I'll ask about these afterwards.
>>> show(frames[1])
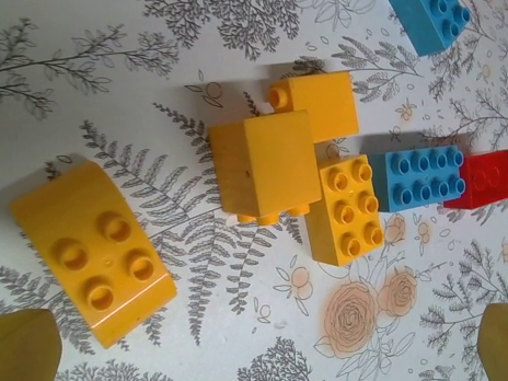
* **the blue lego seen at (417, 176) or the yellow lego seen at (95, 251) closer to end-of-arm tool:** the yellow lego
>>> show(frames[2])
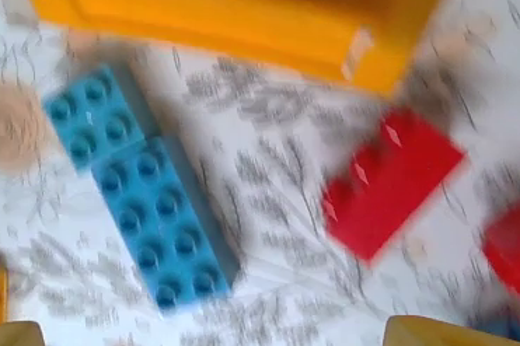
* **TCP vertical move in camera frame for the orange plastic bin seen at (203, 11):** up
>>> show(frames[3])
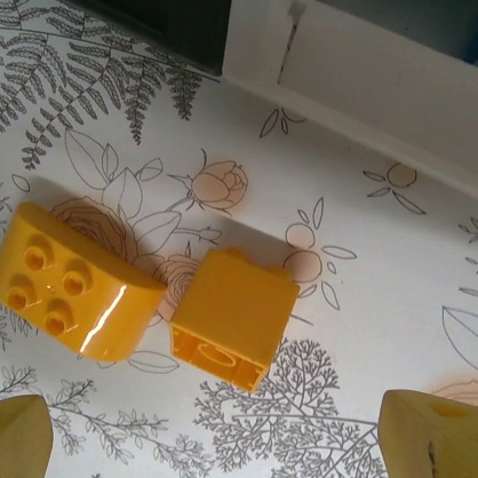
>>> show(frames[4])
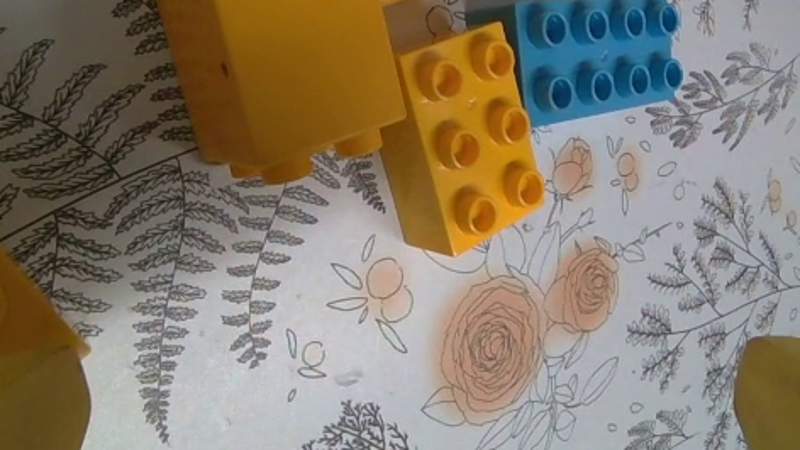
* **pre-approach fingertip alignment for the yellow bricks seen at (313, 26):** 1.7 cm left; 3.7 cm up
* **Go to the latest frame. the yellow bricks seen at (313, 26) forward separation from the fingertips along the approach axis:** 4.3 cm
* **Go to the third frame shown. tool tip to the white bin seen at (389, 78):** 8.2 cm
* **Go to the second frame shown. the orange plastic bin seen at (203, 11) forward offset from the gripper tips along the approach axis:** 9.6 cm
